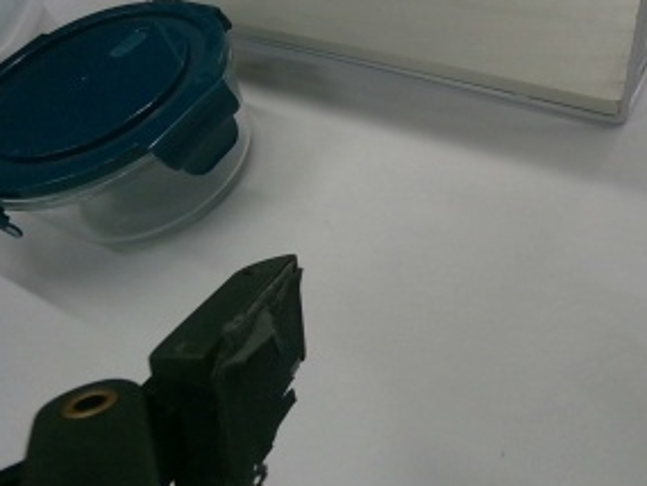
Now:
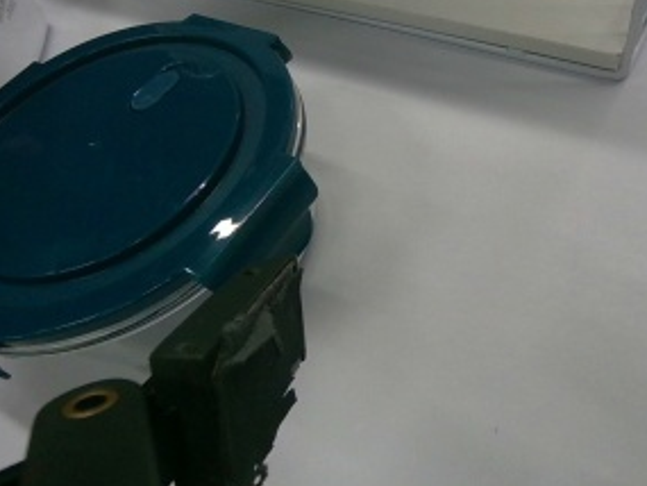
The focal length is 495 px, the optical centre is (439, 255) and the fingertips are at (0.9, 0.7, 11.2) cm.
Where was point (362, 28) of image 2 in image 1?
[377, 74]
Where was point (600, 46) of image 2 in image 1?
[599, 93]
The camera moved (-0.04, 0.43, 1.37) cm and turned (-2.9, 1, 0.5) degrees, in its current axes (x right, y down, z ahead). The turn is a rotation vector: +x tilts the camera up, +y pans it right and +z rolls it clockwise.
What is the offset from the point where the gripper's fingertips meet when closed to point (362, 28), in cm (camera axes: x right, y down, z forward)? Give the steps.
Same point in image 1: (377, 74)
Lens distortion: small
Without the rotation = (377, 74) rotated by (2.9, -1, -0.5) degrees = (365, 45)
Parallax in y = 45 − 28 = 17 px
Pixels from centre = 45 − 255 = -210 px
Depth = (focal length × move down − pixels from centre × move ahead) / parallax = (495 × 0.43 − (-210) × 1.37) / 17 = (212.85 − (-287.7)) / 17 = 500.55 / 17 = 29.4 cm
Right of the camera ≈ -4.6 cm
Down from the camera ≈ -13.7 cm
Offset = (right, down, depth) − fingertips = (-4.6, -13.7, 29.4) − (0.9, 0.7, 11.2) = (-5.5, -14.4, 18.2) cm
Between the fingers? no
